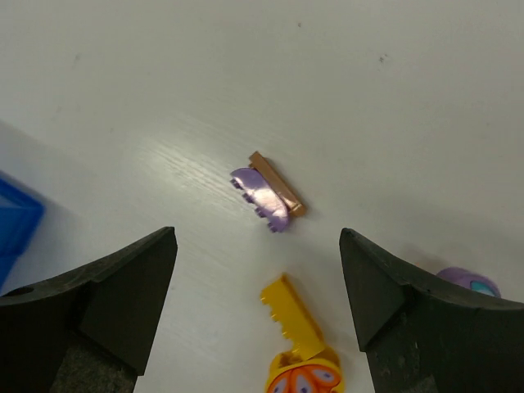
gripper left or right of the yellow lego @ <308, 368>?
left
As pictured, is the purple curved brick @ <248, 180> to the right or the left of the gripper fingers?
left
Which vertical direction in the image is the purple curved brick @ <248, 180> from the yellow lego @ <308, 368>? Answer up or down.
up
